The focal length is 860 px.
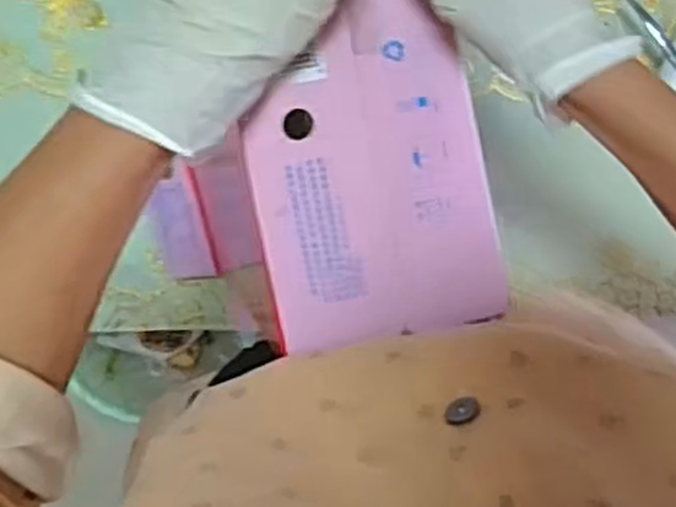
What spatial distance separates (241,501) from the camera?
0.278m

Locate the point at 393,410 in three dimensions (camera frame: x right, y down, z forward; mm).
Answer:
(22, 55, 311)

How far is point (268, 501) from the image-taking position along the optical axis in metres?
0.280

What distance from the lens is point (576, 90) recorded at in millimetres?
343

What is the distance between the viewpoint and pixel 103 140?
336mm

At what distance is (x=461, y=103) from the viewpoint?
16.40 inches

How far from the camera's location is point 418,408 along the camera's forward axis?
30.9cm

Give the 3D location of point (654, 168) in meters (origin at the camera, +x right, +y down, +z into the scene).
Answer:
(0.134, -0.035, 0.344)

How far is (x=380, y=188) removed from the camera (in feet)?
1.336

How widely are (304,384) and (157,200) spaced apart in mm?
449

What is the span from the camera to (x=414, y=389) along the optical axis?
0.316 metres

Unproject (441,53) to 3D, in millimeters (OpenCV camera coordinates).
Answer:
(52, -98, 413)

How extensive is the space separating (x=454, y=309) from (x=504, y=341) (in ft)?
0.338

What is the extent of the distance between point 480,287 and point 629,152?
109mm

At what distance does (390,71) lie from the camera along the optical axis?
40.1cm
